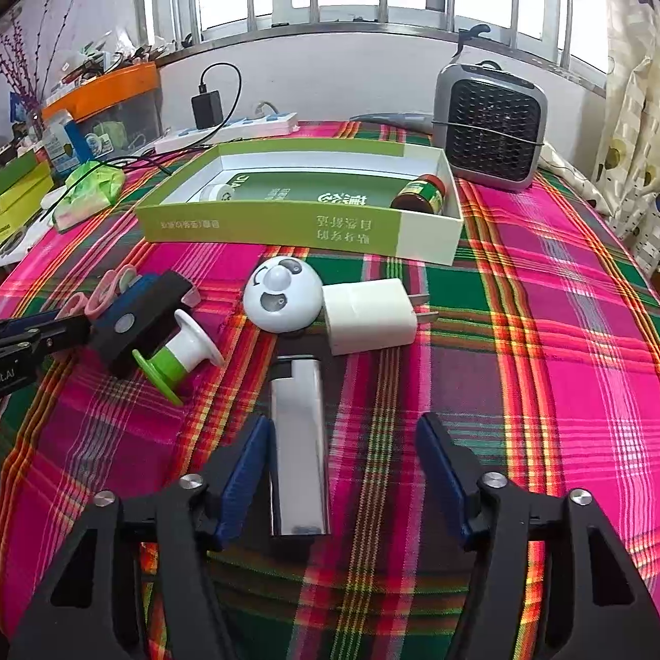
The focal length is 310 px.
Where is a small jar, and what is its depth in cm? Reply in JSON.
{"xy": [420, 196], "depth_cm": 18.3}
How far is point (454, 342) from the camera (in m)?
0.149
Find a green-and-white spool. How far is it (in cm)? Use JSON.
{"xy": [173, 358], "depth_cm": 11.9}
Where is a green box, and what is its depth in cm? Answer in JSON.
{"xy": [290, 226], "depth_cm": 18.7}
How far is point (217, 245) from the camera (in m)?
0.207
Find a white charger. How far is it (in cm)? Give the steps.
Location: (369, 316)
Edge pixels: (325, 321), (413, 307)
Size in pixels = sqrt((413 - 325)^2 + (321 - 307)^2) = 89 px
Real size: about 4.1 cm
Depth = focal length * real size / size in pixels = 310 * 4.1 / 89 = 14.3 cm
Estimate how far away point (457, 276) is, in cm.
18.1
